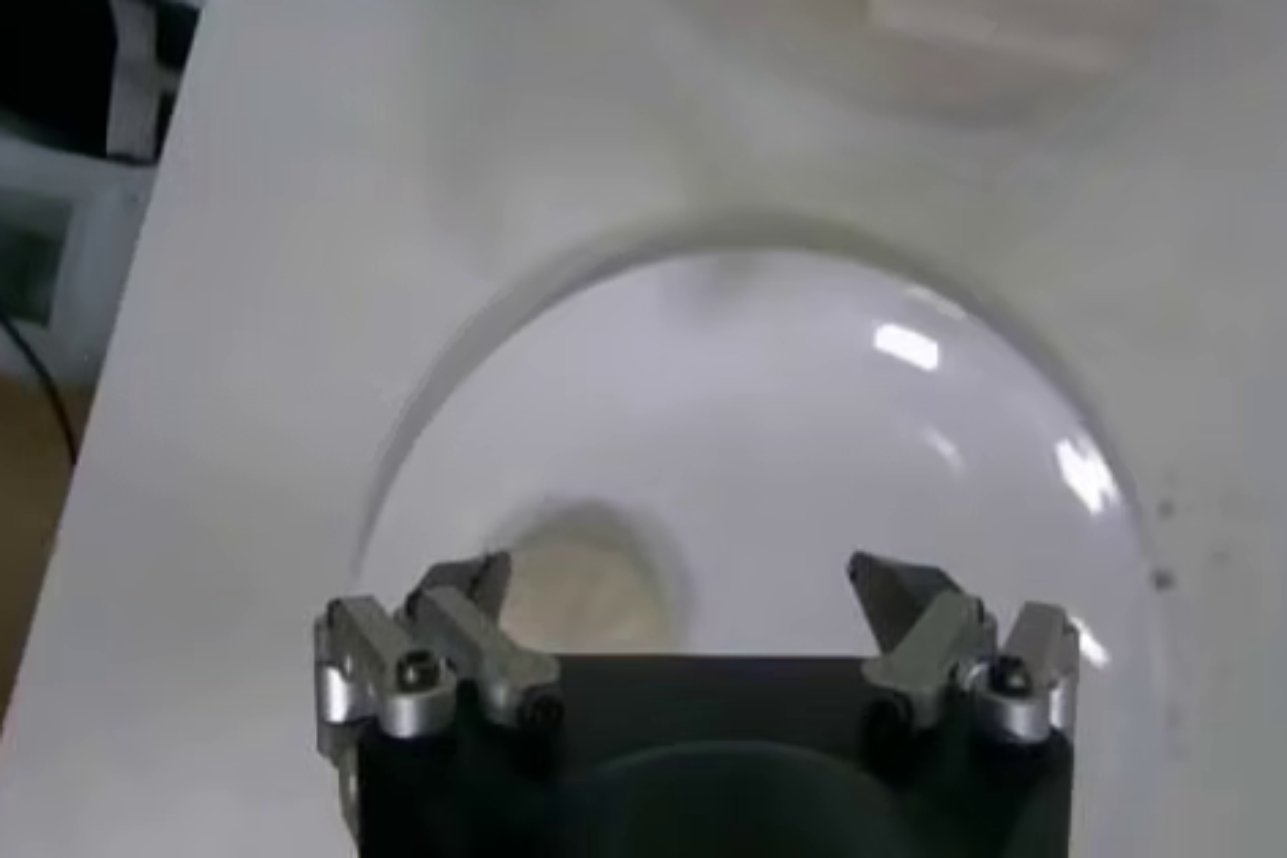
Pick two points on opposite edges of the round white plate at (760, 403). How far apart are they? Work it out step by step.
True size ≈ 30.1 cm
Opposite edges: (470, 374), (1160, 628)
Size in the image = √((1160 − 470)² + (628 − 374)²) = 735 px
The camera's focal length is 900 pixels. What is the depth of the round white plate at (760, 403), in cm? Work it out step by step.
Distance = focal length × true size / size in the image = 900 × 30.1 / 735 = 36.9 cm
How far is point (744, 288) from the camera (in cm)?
36.3
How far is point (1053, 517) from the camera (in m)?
0.370
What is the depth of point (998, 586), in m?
0.367
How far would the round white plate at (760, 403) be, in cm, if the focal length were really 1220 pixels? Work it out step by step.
Distance = focal length × true size / size in the image = 1220 × 30.1 / 735 = 50.0 cm
